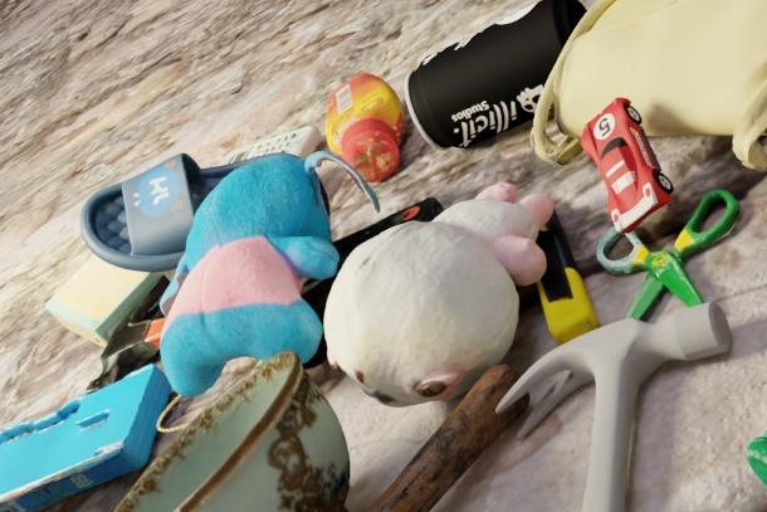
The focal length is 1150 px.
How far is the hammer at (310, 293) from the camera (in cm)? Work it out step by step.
Edges: (111, 339), (442, 212)
Physical span parallel to the image plane ~ 28.7 cm
Span in pixels = sqrt((442 - 111)**2 + (339 - 212)**2) = 355 px
Depth = focal length * physical span / span in pixels = 1150 * 28.7 / 355 = 93.0 cm
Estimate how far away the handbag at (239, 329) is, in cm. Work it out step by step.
Edges: (160, 330), (323, 329)
Physical span parallel to the image plane ~ 12.0 cm
Span in pixels = sqrt((323 - 160)**2 + (330 - 329)**2) = 163 px
Depth = focal length * physical span / span in pixels = 1150 * 12.0 / 163 = 84.7 cm
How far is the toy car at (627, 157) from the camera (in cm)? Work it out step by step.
Edges: (601, 112), (647, 216)
Physical span parallel to the image plane ~ 7.1 cm
Span in pixels = sqrt((647 - 601)**2 + (216 - 112)**2) = 114 px
Depth = focal length * physical span / span in pixels = 1150 * 7.1 / 114 = 71.6 cm
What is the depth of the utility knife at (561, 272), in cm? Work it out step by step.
Edges: (542, 226), (583, 334)
Physical span parallel to the image plane ~ 7.4 cm
Span in pixels = sqrt((583 - 542)**2 + (334 - 226)**2) = 116 px
Depth = focal length * physical span / span in pixels = 1150 * 7.4 / 116 = 73.4 cm
